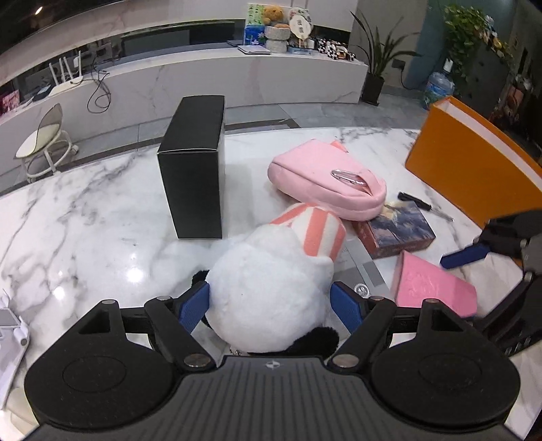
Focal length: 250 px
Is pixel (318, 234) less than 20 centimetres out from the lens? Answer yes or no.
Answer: Yes.
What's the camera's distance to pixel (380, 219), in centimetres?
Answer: I'd estimate 24.2 centimetres.
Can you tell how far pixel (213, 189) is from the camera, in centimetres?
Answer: That's 18.6 centimetres.
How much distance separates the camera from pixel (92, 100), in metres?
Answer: 0.874 metres.
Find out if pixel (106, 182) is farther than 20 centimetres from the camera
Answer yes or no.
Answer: Yes.
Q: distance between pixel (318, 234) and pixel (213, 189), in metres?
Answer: 0.087 metres
